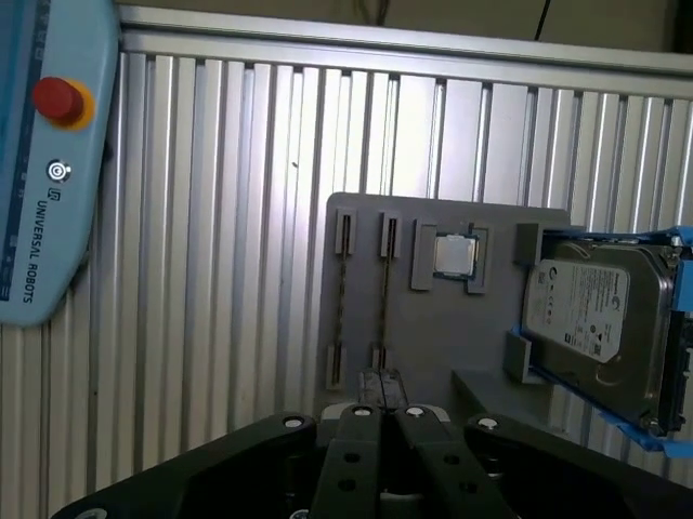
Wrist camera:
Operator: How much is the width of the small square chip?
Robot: 1.3 inches
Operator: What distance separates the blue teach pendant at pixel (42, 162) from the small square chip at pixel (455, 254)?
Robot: 12.8 inches
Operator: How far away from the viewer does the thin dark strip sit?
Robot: 14.0 inches
